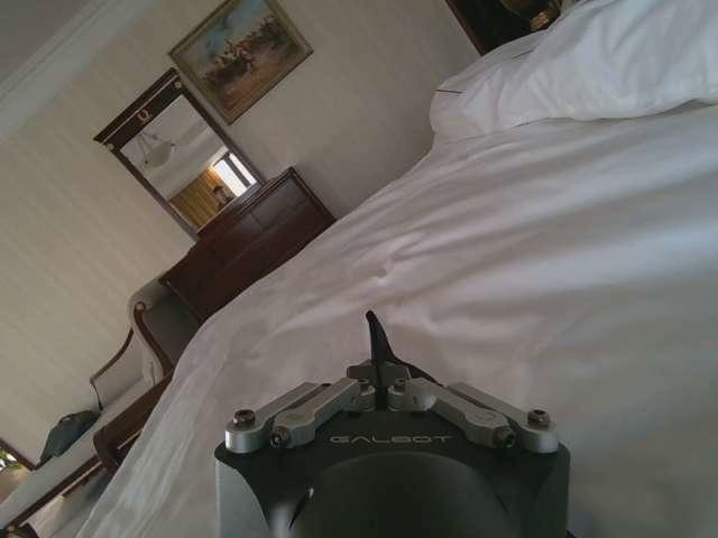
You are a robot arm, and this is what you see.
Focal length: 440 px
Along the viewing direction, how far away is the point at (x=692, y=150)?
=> about 37.6 centimetres
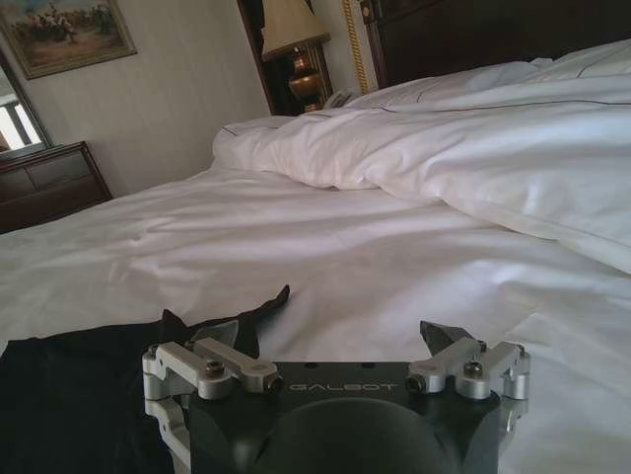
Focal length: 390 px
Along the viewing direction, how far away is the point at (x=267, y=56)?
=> about 233.4 centimetres
